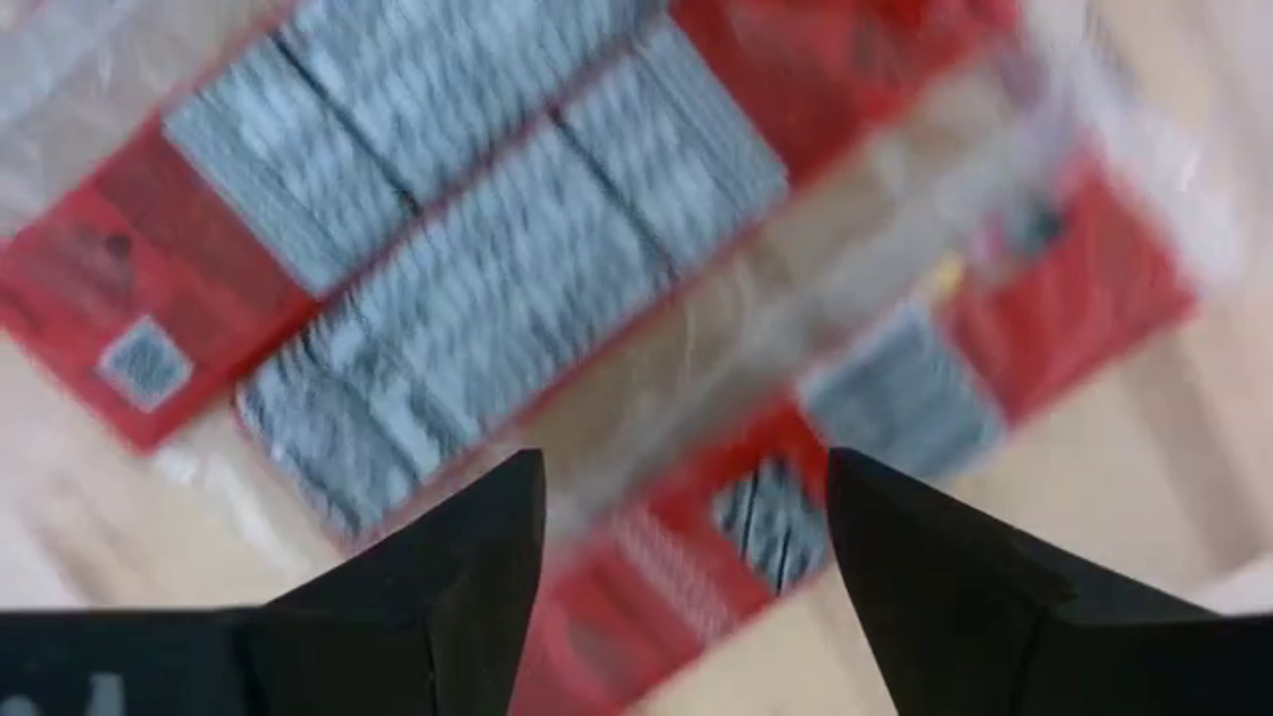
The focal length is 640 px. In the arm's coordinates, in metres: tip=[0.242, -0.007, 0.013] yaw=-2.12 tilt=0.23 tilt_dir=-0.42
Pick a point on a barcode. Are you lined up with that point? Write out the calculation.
Barcode: pixel (144, 366)
Spot straight below the gripper: (688, 441)
Offset right in the image ≈ -0.108 m
Offset up in the image ≈ 0.014 m
Image right, in the arm's axes = (cos(yaw), sin(yaw)) = (cos(-2.12), sin(-2.12)) = (-0.522, -0.853)
Image up, in the arm's axes = (-sin(yaw), cos(yaw)) = (0.853, -0.522)
Move = offset right × image right + offset up × image up = -0.108 × (-0.522, -0.853) + 0.014 × (0.853, -0.522) = (0.068, 0.085) m
New position = tip + move = (0.242, -0.007) + (0.068, 0.085) = (0.310, 0.078) m
Length of the move = √(0.068² + 0.085²) = 0.109 m
Lined up (within 0.02 m)? 0.109 ≥ 0.02, so no
